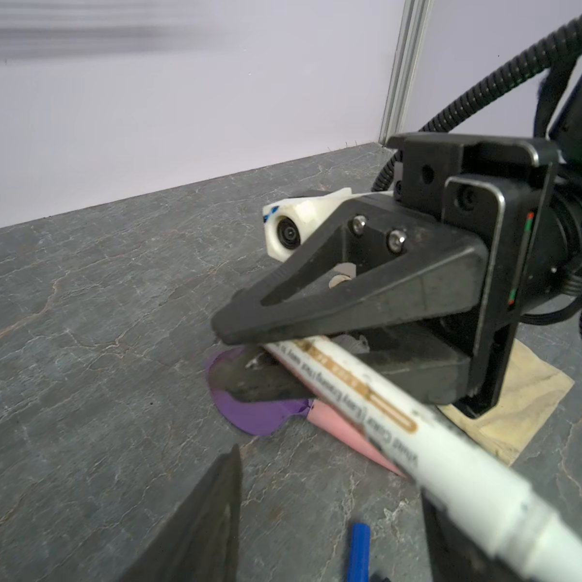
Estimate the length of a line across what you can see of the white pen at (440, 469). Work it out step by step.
Actual size ≈ 1.3 cm
Edge pixels: (421, 490), (468, 441)
Size in pixels = √((468 - 421)² + (490 - 441)²) = 68 px
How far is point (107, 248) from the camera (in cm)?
41.1
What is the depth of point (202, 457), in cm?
25.8
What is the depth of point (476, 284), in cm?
9.6
